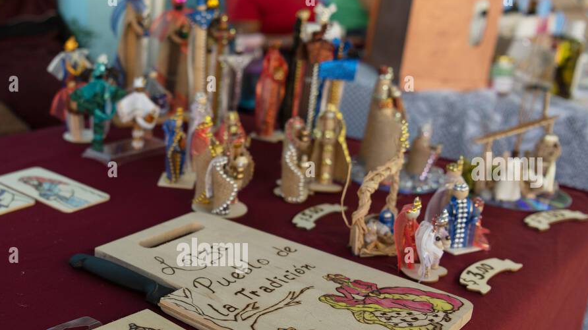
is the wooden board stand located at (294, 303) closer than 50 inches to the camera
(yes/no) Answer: yes
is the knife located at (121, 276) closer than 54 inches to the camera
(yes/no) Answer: yes
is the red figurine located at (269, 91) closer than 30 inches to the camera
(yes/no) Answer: no
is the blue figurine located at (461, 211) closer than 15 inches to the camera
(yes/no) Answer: no
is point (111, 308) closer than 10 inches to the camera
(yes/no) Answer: no
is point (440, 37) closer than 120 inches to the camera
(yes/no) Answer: yes
